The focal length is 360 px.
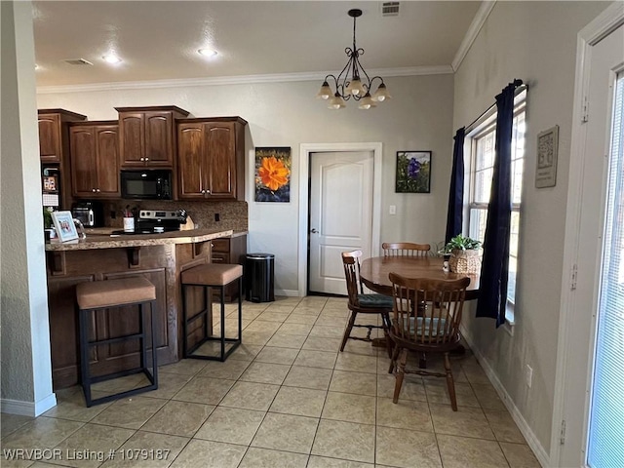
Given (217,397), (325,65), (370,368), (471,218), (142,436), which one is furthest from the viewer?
(325,65)

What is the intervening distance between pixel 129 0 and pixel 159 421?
10.5ft

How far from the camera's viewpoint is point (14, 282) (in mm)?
2180

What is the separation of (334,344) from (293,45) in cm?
308

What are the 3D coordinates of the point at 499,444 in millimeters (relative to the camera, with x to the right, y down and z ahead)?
(1047, 1172, 2002)

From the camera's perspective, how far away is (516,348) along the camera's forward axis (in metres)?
2.24

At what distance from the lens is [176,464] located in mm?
1817

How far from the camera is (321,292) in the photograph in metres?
5.13

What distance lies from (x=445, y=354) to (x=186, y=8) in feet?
11.3

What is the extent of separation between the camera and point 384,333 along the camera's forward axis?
3.43m

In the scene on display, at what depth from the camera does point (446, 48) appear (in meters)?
3.81

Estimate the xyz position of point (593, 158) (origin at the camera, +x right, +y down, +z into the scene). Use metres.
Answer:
(1.17, -0.32, 1.50)

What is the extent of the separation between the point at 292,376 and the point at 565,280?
1.93 metres

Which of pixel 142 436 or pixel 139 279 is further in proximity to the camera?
pixel 139 279

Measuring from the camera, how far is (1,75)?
6.71 feet

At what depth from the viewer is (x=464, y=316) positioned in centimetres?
376

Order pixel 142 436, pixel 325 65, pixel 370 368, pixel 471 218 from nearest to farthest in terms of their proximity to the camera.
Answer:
pixel 142 436
pixel 370 368
pixel 471 218
pixel 325 65

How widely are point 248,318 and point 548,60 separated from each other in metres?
3.52

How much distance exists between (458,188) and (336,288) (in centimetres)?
220

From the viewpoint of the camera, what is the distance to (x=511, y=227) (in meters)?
2.42

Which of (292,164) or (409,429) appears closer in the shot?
(409,429)

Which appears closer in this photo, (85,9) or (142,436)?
(142,436)

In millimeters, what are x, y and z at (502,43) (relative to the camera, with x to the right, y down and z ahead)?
(1377, -1377, 2594)
